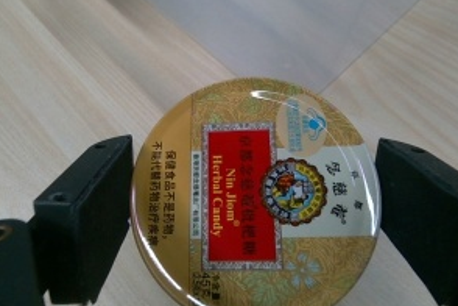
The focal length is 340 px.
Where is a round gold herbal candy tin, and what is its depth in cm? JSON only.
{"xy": [257, 191], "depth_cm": 8.6}
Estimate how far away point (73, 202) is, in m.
0.064
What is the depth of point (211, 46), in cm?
21.1
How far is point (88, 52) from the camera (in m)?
0.213
